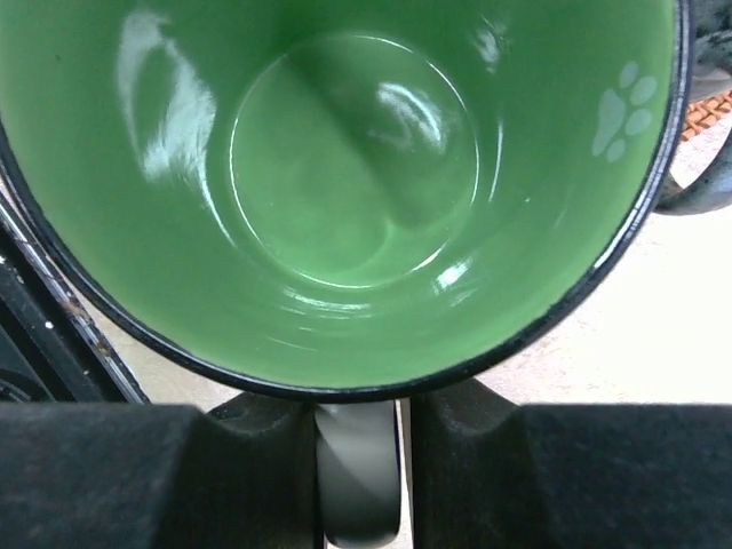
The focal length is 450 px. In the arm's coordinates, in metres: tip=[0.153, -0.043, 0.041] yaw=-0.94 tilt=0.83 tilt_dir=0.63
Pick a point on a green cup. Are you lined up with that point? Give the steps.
Green cup: pixel (336, 200)
Where the gripper would land if lowered vertically: (370, 328)
Offset right in the picture ~ -0.012 m
Offset up in the picture ~ 0.043 m
Picture right, in the arm's axes = (cos(yaw), sin(yaw)) = (cos(-0.94), sin(-0.94)) = (0.590, -0.808)
Picture up, in the arm's axes = (-sin(yaw), cos(yaw)) = (0.808, 0.590)
Move = offset right * picture right + offset up * picture up = -0.012 * (0.590, -0.808) + 0.043 * (0.808, 0.590) = (0.028, 0.035) m
Goal = tip + move = (0.153, -0.043) + (0.028, 0.035) = (0.181, -0.008) m
Distance to move = sqrt(0.028**2 + 0.035**2) = 0.045 m
Lined up (within 0.02 m)? 0.045 >= 0.02, so no
